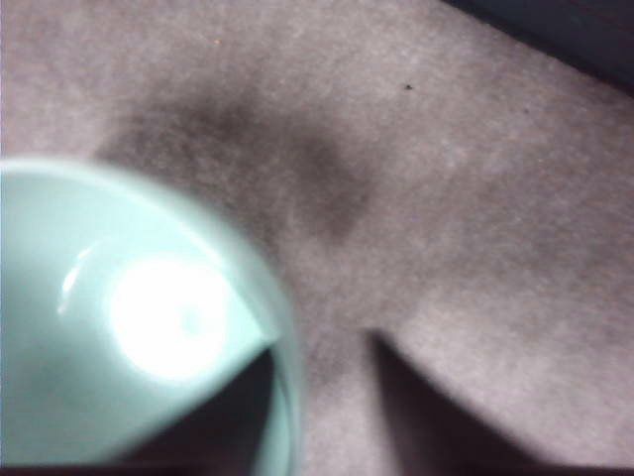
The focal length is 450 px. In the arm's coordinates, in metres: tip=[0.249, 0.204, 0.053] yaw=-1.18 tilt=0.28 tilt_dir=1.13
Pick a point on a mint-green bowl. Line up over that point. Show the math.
Mint-green bowl: pixel (140, 301)
Going straight down, the gripper lands at: (344, 308)
Offset right in the picture ≈ -0.068 m
Offset up in the picture ≈ 0.002 m
Picture right, in the arm's axes = (cos(yaw), sin(yaw)) = (cos(-1.18), sin(-1.18)) = (0.381, -0.925)
Picture up, in the arm's axes = (-sin(yaw), cos(yaw)) = (0.925, 0.381)
Move = offset right × picture right + offset up × picture up = -0.068 × (0.381, -0.925) + 0.002 × (0.925, 0.381) = (-0.024, 0.064) m
Goal = tip + move = (0.249, 0.204) + (-0.024, 0.064) = (0.225, 0.268) m
Length of the move = √((-0.024)² + 0.064²) = 0.068 m
Lined up to begin with (within 0.02 m)? 0.068 ≥ 0.02, so no
